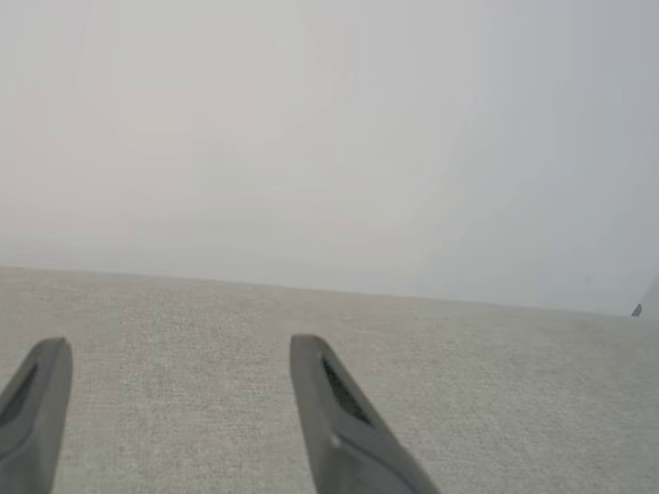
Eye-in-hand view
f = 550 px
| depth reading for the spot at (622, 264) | 0.809 m |
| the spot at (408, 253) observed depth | 0.674 m |
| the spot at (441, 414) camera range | 0.322 m |
